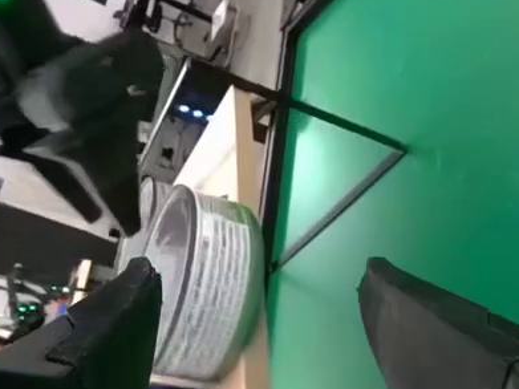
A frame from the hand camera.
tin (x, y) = (209,282)
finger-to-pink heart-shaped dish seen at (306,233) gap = Can't see any pink heart-shaped dish.
